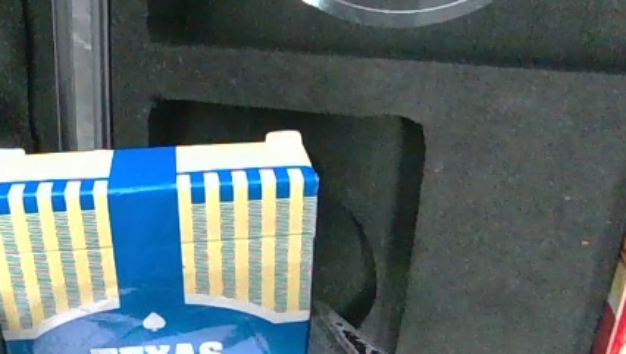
Say whether the point at (582, 25) is located less than 350 millimetres from the camera that shot this. -> yes
How far off is the point at (410, 27) from whoever took this picture? (Unit: millimetres) -> 151 millimetres
Compute the depth of the point at (584, 181) in camera coordinates. (Unit: millimetres) -> 137 millimetres
Please identify which of the point at (557, 38) and the point at (37, 191) is nearest the camera. -> the point at (37, 191)
Please report the distance between the lens and the point at (19, 251). (Unit: millimetres) -> 111 millimetres
Guess how far the point at (340, 196) is from the lens. (Unit: millimetres) -> 166 millimetres
What distance separates the point at (19, 251) from the point at (340, 196)? (Unit: millimetres) -> 83 millimetres
